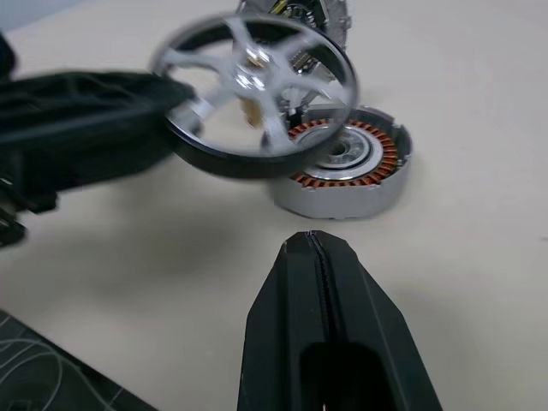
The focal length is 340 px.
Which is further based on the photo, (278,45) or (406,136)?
(406,136)

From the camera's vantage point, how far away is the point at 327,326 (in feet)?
0.203

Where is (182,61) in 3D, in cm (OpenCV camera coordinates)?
(-3.3, -5.5, 12.9)

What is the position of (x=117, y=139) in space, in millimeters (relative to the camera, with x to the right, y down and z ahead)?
(-48, -21, 108)

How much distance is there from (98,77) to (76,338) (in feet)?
0.408

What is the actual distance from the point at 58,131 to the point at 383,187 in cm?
15.3

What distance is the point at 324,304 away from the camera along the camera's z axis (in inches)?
2.58

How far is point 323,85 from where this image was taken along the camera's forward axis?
130 millimetres

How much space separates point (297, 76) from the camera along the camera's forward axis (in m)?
0.128

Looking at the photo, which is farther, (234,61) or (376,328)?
(234,61)

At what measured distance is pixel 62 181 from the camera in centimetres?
11.3

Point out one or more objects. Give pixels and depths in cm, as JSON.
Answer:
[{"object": "motor housing", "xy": [342, 163], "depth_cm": 19.6}, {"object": "spoked rotor", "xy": [258, 81], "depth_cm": 12.4}]

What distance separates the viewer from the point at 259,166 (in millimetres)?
111

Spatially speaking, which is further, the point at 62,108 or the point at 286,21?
the point at 286,21

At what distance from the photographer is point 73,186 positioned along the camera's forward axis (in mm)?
116

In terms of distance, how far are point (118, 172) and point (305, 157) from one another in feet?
0.213

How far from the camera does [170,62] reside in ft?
0.421
